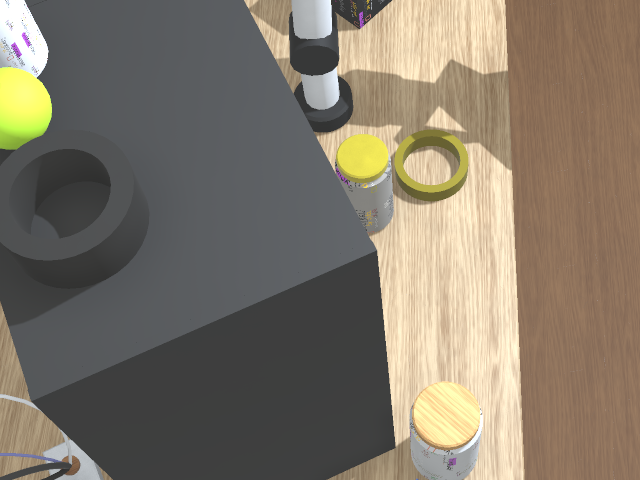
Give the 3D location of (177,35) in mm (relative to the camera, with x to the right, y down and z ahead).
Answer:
(-120, -173, 881)

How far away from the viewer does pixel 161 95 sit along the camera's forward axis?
0.854 metres

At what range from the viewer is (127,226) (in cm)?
75.8

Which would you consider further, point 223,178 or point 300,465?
point 300,465

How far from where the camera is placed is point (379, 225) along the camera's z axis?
4.417 feet

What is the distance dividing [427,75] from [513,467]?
0.566 metres

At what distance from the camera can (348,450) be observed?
116.0 centimetres

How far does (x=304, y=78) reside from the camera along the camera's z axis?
1370 millimetres

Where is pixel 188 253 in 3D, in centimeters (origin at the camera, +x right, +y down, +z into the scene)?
(-9.9, 1.0, 78.4)

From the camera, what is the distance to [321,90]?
138.0cm

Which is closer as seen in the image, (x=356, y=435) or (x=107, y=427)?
(x=107, y=427)

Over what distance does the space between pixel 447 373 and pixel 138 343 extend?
594 millimetres

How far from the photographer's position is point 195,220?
79.7cm

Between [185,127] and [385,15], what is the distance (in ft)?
2.486

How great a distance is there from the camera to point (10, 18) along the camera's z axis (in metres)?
0.805

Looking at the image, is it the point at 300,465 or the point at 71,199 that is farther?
the point at 300,465

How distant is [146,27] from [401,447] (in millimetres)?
598
